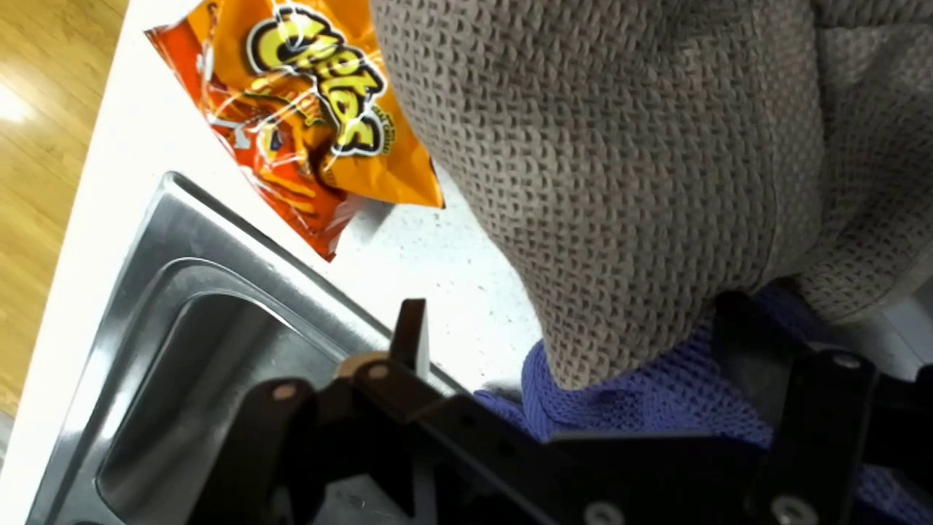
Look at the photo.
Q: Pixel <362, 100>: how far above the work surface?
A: 47 millimetres
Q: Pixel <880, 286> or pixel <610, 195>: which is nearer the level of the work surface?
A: Pixel <880, 286>
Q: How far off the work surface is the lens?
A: 211 millimetres
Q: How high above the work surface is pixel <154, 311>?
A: 0 millimetres
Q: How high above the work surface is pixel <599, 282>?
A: 82 millimetres
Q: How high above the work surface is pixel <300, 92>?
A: 42 millimetres
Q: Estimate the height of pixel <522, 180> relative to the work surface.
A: 79 millimetres
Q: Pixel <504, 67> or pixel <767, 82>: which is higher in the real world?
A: Pixel <504, 67>
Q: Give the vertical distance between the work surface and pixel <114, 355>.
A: 0 millimetres
